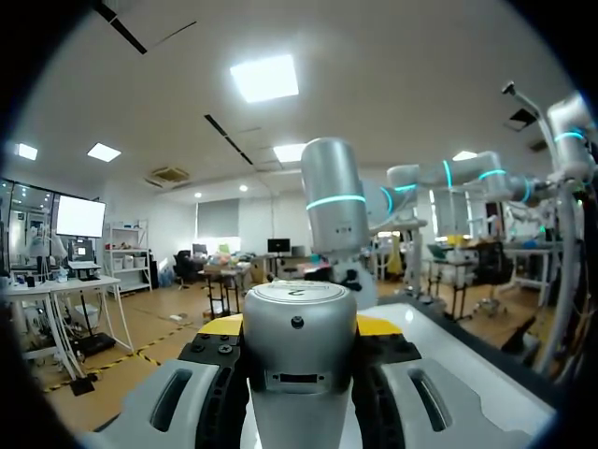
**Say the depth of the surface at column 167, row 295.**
About 336.6 centimeters

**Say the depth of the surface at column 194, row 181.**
About 411.8 centimeters

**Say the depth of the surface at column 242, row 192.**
About 495.9 centimeters

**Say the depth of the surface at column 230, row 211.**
About 512.4 centimeters

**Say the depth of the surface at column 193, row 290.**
About 401.4 centimeters

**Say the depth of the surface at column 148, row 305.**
About 251.1 centimeters

